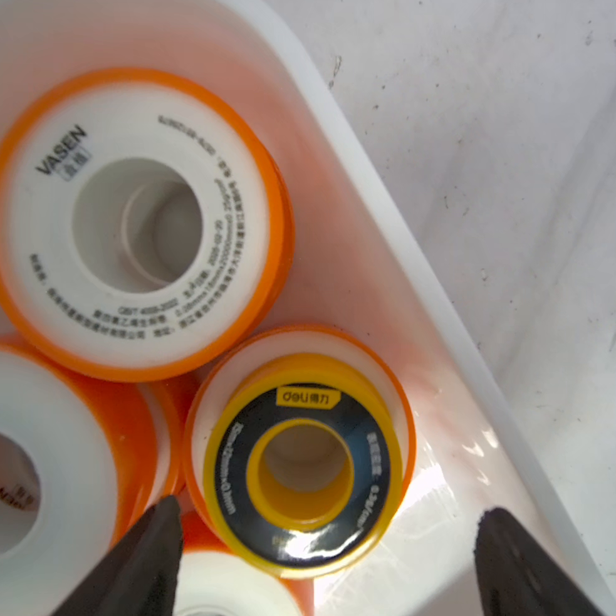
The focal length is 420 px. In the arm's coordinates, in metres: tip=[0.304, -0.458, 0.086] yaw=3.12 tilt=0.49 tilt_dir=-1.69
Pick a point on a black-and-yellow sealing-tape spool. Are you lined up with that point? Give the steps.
Black-and-yellow sealing-tape spool: at (289, 409)
Going straight down, the gripper lands at: (340, 488)
Error right in the image: about -0.014 m
Error up in the image: about 0.021 m
Image right, in the arm's axes = (cos(yaw), sin(yaw)) = (cos(3.12), sin(3.12)) = (-1.000, 0.022)
Image up, in the arm's axes = (-sin(yaw), cos(yaw)) = (-0.022, -1.000)
Move = error right * image right + error up * image up = -0.014 * (-1.000, 0.022) + 0.021 * (-0.022, -1.000) = (0.014, -0.021) m
Goal = tip + move = (0.304, -0.458) + (0.014, -0.021) = (0.318, -0.479) m
Length of the move = sqrt(0.014^2 + (-0.021)^2) = 0.025 m
Lined up (within 0.02 m)? 0.025 >= 0.02, so no
